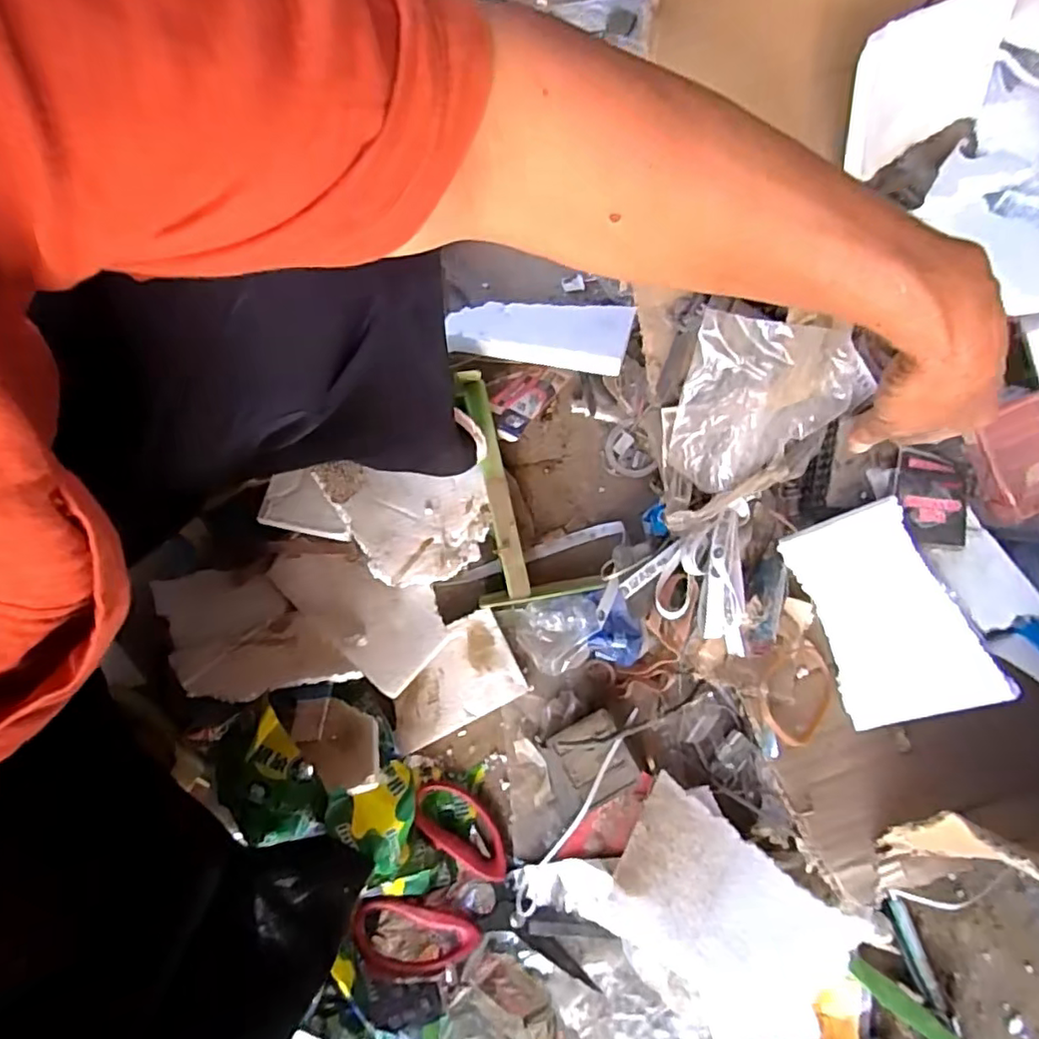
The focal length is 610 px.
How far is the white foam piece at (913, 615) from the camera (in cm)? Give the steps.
Opposite edges: (856, 508), (944, 715)
Real size: about 17.8 cm
Size in pixels = sqrt((944 - 856)^2 + (715 - 508)^2) = 225 px
Depth = focal length * real size / size in pixels = 610 * 17.8 / 225 = 48.3 cm
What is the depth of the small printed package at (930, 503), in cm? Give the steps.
Opposite edges: (929, 451), (929, 546)
Real size: about 7.4 cm
Size in pixels = 546 - 451 = 95 px
Depth = focal length * real size / size in pixels = 610 * 7.4 / 95 = 47.5 cm
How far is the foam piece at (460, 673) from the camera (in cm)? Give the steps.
Opposite edges: (395, 734), (520, 669)
Real size: about 12.7 cm
Size in pixels = sqrt((520 - 395)^2 + (734 - 669)^2) = 141 px
Depth = focal length * real size / size in pixels = 610 * 12.7 / 141 = 54.9 cm
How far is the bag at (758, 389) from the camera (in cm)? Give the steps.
Opposite edges: (682, 388), (875, 388)
Real size: about 15.6 cm
Size in pixels = 875 - 682 = 193 px
Depth = focal length * real size / size in pixels = 610 * 15.6 / 193 = 49.3 cm
